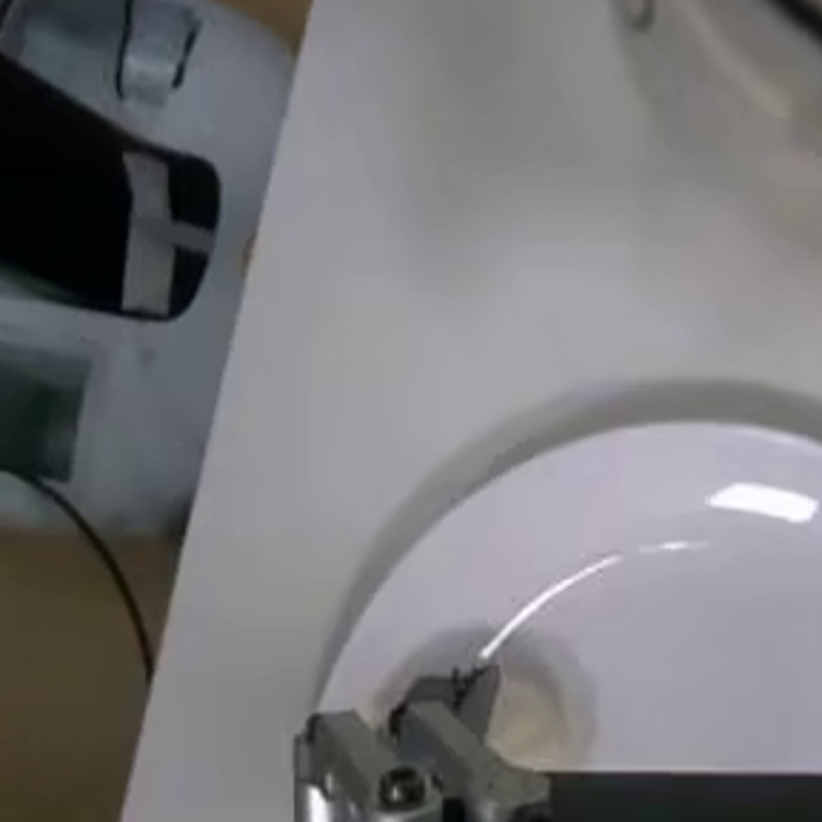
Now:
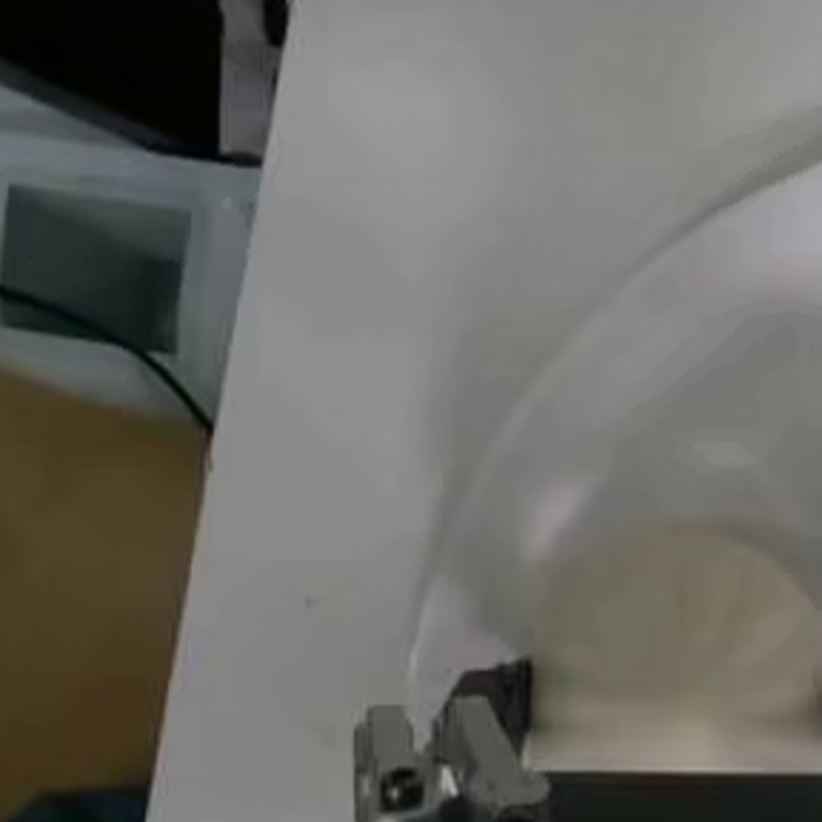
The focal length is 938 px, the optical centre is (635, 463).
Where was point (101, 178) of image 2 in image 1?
[9, 325]
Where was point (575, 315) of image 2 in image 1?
[419, 524]
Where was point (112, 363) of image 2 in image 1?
[0, 487]
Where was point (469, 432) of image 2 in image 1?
[348, 600]
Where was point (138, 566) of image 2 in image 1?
[11, 672]
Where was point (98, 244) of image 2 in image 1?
[1, 381]
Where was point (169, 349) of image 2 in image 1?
[62, 476]
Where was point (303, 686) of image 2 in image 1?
[230, 772]
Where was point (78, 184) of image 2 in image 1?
out of view
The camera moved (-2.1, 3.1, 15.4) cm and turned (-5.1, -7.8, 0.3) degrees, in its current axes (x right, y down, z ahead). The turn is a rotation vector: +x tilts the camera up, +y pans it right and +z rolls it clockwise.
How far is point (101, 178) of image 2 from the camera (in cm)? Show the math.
Same point in image 1: (9, 325)
Lens distortion: small
Without the rotation = (9, 325) rotated by (5.1, 7.8, -0.3) degrees = (170, 255)
Shift in y = 255 - 178 = 77 px
Pixels from centre = 255 - 463 = -208 px
Depth = (focal length * move down - pixels from centre * move ahead) / shift = (938 * 3.1 - (-208) * 15.4) / 77 = (2907.8 - (-3203.2)) / 77 = 6111 / 77 = 79.4 cm
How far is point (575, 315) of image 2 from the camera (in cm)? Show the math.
Same point in image 1: (419, 524)
Lens distortion: small
Without the rotation = (419, 524) rotated by (5.1, 7.8, -0.3) degrees = (551, 441)
Shift in y = 441 - 315 = 126 px
Pixels from centre = 441 - 463 = -22 px
Depth = (focal length * move down - pixels from centre * move ahead) / shift = (938 * 3.1 - (-22) * 15.4) / 126 = (2907.8 - (-338.8)) / 126 = 3246.6 / 126 = 25.8 cm
